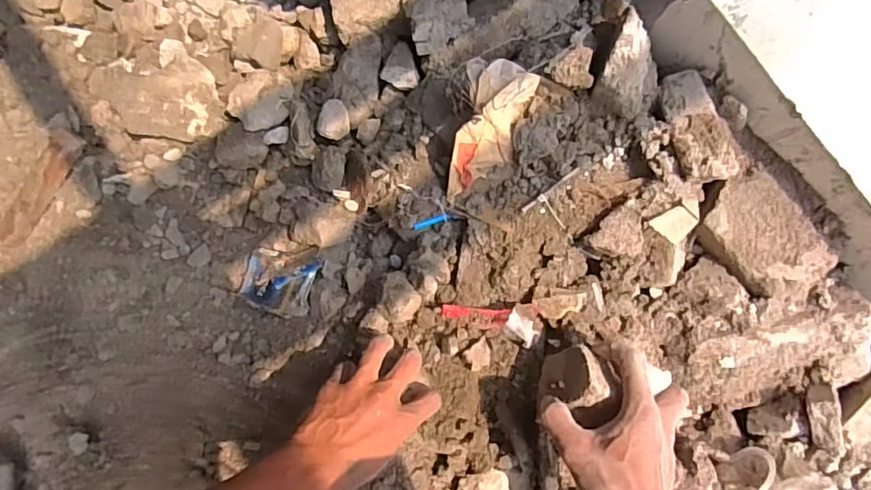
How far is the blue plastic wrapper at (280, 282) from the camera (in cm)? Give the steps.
Endpoints: (245, 268), (322, 268)
True size ≈ 8.9 cm
Size in the image = 322 - 245 = 77 px
Focal length ≈ 540 px
Distance = focal length · true size / size in the image = 540 · 8.9 / 77 = 62.4 cm
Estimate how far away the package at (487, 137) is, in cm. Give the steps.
Endpoints: (477, 58), (452, 200)
True size ≈ 15.0 cm
Size in the image = √((477 - 452)² + (200 - 58)²) = 144 px
Distance = focal length · true size / size in the image = 540 · 15.0 / 144 = 56.2 cm
